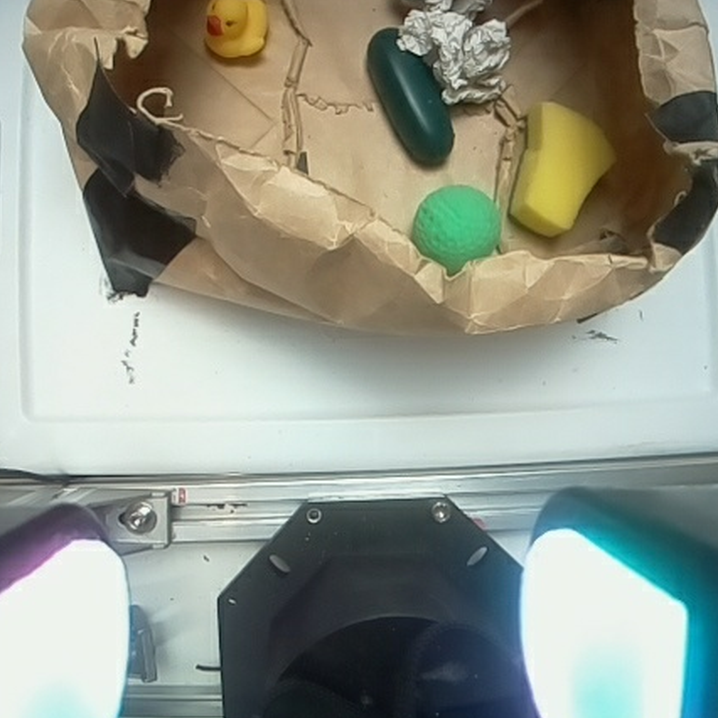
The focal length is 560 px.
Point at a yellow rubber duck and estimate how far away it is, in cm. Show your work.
Location: (236, 24)
Edge pixels: (206, 26), (267, 26)
Span in the image = 267 − 206 = 61 px
Physical span ≈ 3.1 cm
Depth = focal length × physical span ÷ span in the image = 560 × 3.1 ÷ 61 = 28.5 cm
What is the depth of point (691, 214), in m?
0.170
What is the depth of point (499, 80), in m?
0.268
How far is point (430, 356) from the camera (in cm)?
27.8
